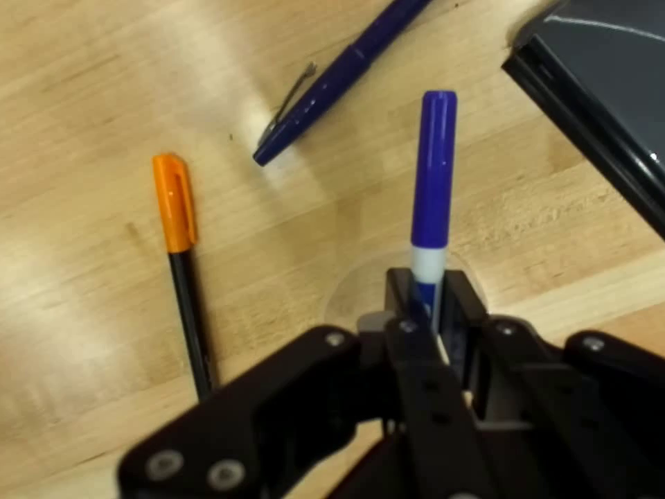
Q1. In this image, is the orange cap seen at (174, 208) over 10 cm away from the camera?
A: No
B: Yes
A1. B

Q2. Tell me the distance from the viewpoint to the surface at (41, 144).
A: 31.2 cm
B: 45.3 cm
C: 21.5 cm
D: 65.9 cm
A2. C

Q3. Can you tell if the surface at (571, 171) is closer to the camera than the purple cap seen at (435, 174)?
A: No
B: Yes
A3. A

Q4. Which is at a greater distance from the camera, the surface at (532, 414) or the clip seen at (270, 127)?
A: the surface at (532, 414)
B: the clip seen at (270, 127)
A4. B

Q5. What's the distance to the surface at (207, 379) from the camera position?
A: 70.9 cm
B: 34.5 cm
C: 24.0 cm
D: 49.4 cm
A5. C

Q6. Camera-to-surface at (30, 226) range?
A: 22.6 cm
B: 181.2 cm
C: 90.5 cm
D: 45.2 cm
A6. A

Q7. Say the depth of the surface at (605, 415).
A: 13.7 cm
B: 8.9 cm
A7. B

Q8. What is the distance between the camera and the surface at (292, 156)?
A: 21.7 cm
B: 14.1 cm
C: 33.3 cm
D: 51.1 cm
A8. A

